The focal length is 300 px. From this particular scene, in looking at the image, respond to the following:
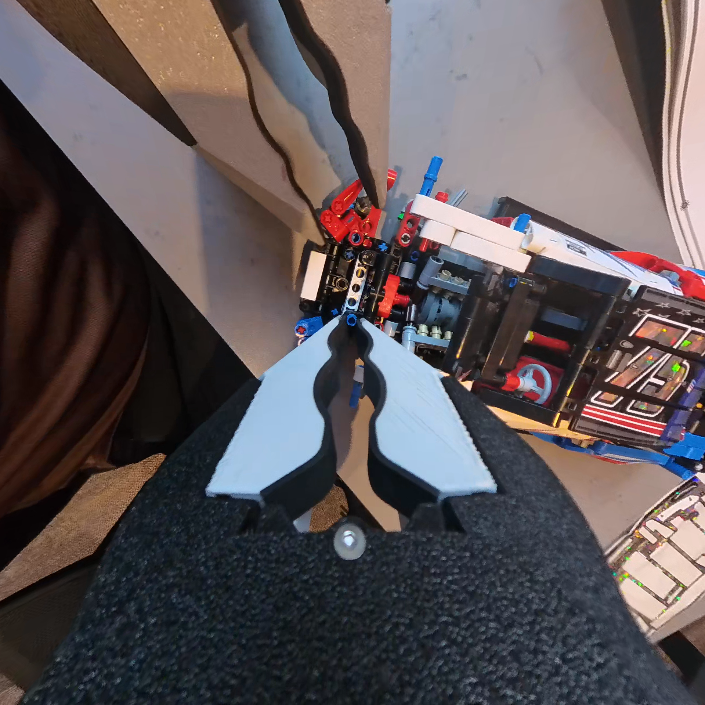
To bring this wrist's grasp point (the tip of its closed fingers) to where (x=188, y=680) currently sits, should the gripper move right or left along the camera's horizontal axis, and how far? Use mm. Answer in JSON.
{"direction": "left", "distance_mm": 20}

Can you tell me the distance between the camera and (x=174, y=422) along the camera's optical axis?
0.271m

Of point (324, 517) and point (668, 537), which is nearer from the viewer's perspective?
point (668, 537)

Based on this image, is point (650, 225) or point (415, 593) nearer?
point (415, 593)

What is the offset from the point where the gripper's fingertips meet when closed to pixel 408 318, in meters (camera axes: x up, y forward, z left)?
(0.004, 0.006, -0.030)

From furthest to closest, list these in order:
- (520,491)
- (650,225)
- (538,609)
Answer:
(650,225) > (520,491) > (538,609)

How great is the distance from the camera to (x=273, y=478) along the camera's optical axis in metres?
0.066

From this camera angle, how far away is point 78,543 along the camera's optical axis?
92.8cm

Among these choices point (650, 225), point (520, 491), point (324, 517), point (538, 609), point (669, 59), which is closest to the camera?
point (538, 609)

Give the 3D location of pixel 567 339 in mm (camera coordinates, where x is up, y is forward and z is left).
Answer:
(8, 180, -130)

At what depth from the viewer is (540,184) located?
0.581 feet

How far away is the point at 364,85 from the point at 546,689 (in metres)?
0.148

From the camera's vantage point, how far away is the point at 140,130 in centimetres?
14.6

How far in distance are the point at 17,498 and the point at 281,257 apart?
257 mm

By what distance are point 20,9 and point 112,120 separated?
48 mm

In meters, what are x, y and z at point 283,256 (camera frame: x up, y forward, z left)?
(0.056, 0.171, 0.040)

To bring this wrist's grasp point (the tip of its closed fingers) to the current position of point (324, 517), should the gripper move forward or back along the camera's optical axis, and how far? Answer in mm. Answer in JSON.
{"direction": "forward", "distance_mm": 854}

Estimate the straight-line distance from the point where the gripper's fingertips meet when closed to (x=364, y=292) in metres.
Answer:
0.020

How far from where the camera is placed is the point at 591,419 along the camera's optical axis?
0.470 ft

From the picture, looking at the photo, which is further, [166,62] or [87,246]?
[87,246]

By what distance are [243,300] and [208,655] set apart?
160 mm

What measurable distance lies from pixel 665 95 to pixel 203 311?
0.913 ft

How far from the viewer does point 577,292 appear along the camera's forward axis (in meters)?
0.154

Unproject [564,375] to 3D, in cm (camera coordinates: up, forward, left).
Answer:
(-1.1, 14.2, -10.2)

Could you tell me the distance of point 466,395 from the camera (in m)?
0.090

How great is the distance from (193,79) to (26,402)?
0.198 m

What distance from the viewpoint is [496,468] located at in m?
0.069
